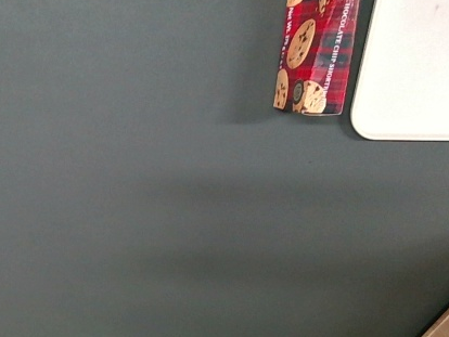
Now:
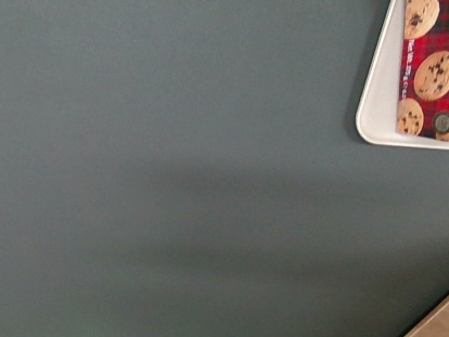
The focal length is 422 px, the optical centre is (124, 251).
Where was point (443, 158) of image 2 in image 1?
[443, 150]
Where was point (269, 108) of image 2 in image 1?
[260, 110]
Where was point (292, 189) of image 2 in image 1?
[290, 191]
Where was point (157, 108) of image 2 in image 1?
[146, 117]
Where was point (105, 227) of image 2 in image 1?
[101, 240]
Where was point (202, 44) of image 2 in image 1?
[186, 50]
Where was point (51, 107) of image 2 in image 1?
[39, 123]
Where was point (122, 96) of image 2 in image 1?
[109, 107]
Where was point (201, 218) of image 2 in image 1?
[198, 226]
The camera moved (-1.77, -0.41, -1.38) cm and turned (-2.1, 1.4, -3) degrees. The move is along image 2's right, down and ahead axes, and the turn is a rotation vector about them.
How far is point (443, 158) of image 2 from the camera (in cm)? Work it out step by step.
In image 1: (443, 150)
Lens distortion: small
Corrected for the turn = (443, 150) rotated by (2.1, -1.4, 3) degrees = (435, 152)
Parallax in x = 435 - 443 = -8 px, too small to triangulate
Depth by eye: about 52.1 cm
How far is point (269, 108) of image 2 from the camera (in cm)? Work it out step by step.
In image 1: (260, 110)
Lens distortion: small
Corrected for the turn = (260, 110) rotated by (2.1, -1.4, 3) degrees = (258, 101)
Parallax in x = 258 - 269 = -11 px
Pixels from centre = 258 - 124 = 134 px
Depth = (focal length * move right - pixels from centre * move ahead) / parallax = (422 * (-1.77) - 134 * (-1.38)) / (-11) = (-746.94 - (-184.92)) / (-11) = -562.02 / (-11) = 51.1 cm
